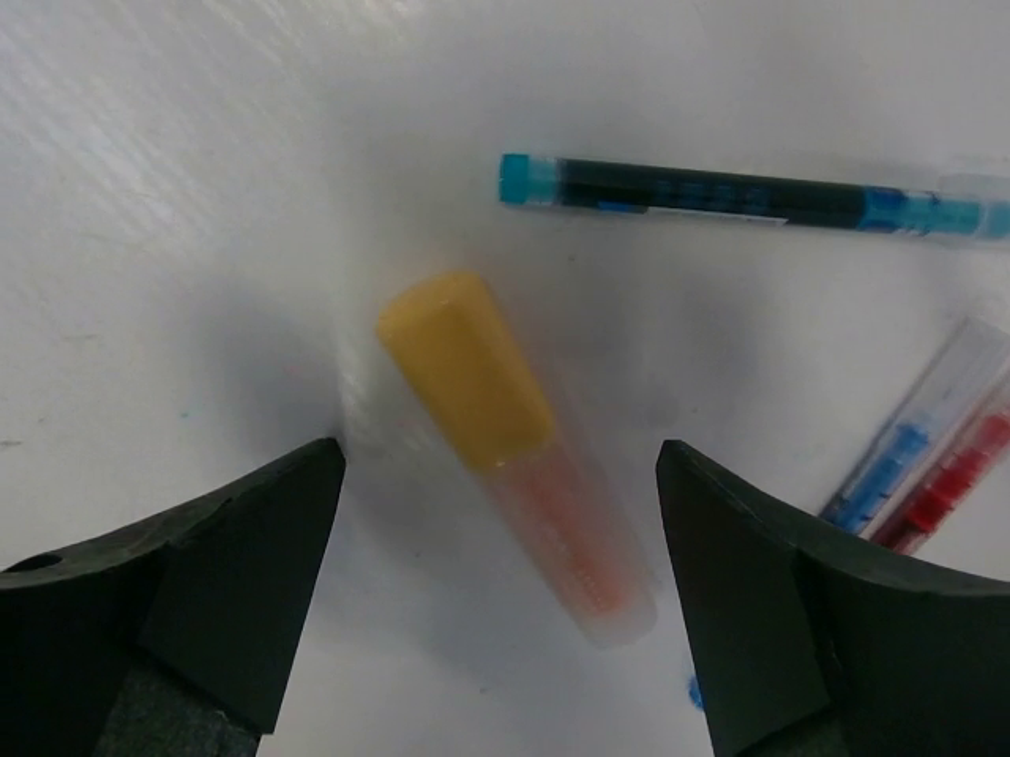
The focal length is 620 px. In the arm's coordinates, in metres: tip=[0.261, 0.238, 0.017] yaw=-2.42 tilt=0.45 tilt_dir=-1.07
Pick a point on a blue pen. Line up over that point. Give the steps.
Blue pen: pixel (744, 197)
Where the gripper would land: (494, 453)
Gap right in the image ~ 0.053 m
Gap up in the image ~ 0.059 m
Image right, in the arm's axes = (cos(yaw), sin(yaw)) = (cos(-2.42), sin(-2.42)) = (-0.751, -0.661)
Image up, in the arm's axes = (-sin(yaw), cos(yaw)) = (0.661, -0.751)
Move = gap right * image right + gap up * image up = 0.053 * (-0.751, -0.661) + 0.059 * (0.661, -0.751) = (-0.001, -0.079) m
Target = tip + move = (0.261, 0.238) + (-0.001, -0.079) = (0.260, 0.159) m
Length of the move = sqrt((-0.001)**2 + (-0.079)**2) = 0.079 m
Lined up before the move (within 0.02 m)? 0.079 >= 0.02, so no
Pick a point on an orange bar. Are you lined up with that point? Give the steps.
Orange bar: pixel (505, 442)
Where the gripper would land: (494, 453)
Gap right in the image ~ 0.002 m
Gap up in the image ~ 0.006 m
Image right, in the arm's axes = (cos(yaw), sin(yaw)) = (cos(-2.42), sin(-2.42)) = (-0.751, -0.661)
Image up, in the arm's axes = (-sin(yaw), cos(yaw)) = (0.661, -0.751)
Move = gap right * image right + gap up * image up = 0.002 * (-0.751, -0.661) + 0.006 * (0.661, -0.751) = (0.002, -0.006) m
Target = tip + move = (0.261, 0.238) + (0.002, -0.006) = (0.263, 0.232) m
Length of the move = sqrt(0.002**2 + (-0.006)**2) = 0.006 m
Lined up (within 0.02 m)? 0.006 < 0.02, so yes
